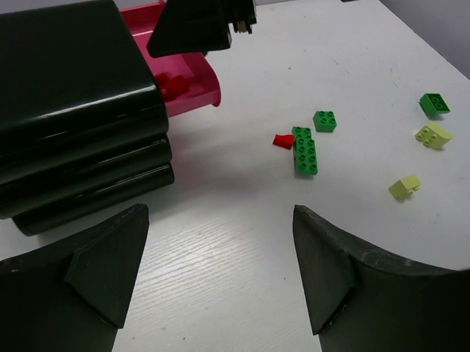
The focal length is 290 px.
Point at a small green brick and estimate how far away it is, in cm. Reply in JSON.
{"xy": [324, 119], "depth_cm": 50.1}
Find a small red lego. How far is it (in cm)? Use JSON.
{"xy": [284, 141], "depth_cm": 47.6}
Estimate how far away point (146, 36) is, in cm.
37.7
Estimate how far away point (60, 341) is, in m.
0.078
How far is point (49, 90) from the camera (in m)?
0.255
